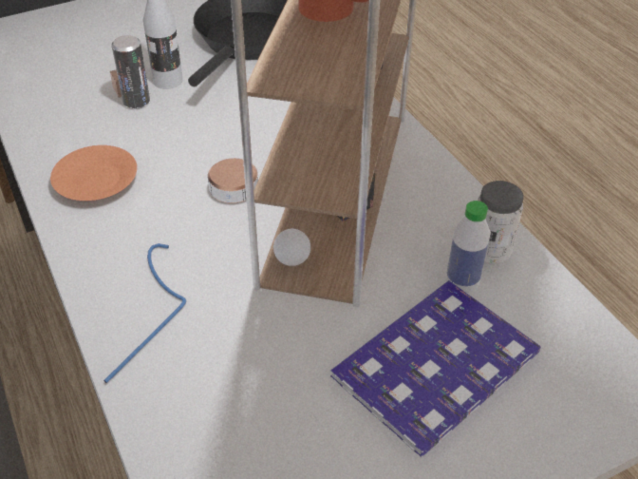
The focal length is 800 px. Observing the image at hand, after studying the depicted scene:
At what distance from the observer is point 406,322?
1.152 meters

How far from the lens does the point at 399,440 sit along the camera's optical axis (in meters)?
1.033

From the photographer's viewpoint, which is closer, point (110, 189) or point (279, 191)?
point (279, 191)

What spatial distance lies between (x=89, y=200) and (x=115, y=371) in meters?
0.352

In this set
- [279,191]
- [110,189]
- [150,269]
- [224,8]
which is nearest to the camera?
[279,191]

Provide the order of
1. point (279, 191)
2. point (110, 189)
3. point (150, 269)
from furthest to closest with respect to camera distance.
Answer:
point (110, 189), point (150, 269), point (279, 191)

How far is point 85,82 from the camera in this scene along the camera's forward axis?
1.602m

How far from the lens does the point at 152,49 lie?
1527 millimetres

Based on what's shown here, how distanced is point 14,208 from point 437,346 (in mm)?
1555

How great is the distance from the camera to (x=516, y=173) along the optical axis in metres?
2.381

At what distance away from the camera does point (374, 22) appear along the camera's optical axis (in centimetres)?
85.8

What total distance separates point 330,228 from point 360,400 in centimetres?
32.6

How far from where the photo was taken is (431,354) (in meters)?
1.112

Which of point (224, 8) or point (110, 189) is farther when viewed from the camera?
point (224, 8)

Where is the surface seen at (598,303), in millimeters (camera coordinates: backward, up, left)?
(-1198, -95, -413)

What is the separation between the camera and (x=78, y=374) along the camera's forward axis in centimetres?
186.0

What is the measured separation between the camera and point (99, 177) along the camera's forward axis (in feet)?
4.557

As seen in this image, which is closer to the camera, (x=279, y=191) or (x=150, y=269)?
(x=279, y=191)

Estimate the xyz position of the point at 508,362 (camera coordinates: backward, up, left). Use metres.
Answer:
(-1.104, -0.168, -0.258)

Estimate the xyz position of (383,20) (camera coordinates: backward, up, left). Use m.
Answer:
(-1.083, 0.294, -0.086)

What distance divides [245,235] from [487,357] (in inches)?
16.97

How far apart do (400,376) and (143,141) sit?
2.240 ft

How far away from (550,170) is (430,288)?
4.302 ft
